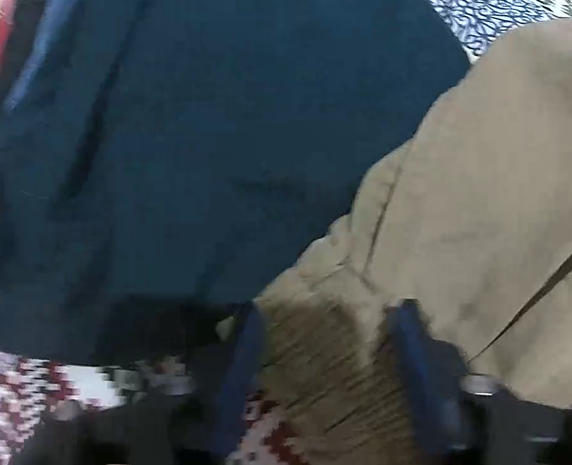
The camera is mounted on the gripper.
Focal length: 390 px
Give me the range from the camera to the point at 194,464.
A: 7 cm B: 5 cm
A
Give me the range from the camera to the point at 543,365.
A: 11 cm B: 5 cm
A
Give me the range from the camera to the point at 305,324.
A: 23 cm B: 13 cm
B
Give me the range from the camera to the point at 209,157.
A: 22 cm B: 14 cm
B
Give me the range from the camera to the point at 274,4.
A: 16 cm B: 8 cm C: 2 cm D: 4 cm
A
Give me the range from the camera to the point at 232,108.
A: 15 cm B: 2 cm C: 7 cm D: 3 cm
A
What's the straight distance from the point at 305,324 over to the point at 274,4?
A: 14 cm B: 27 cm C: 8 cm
A
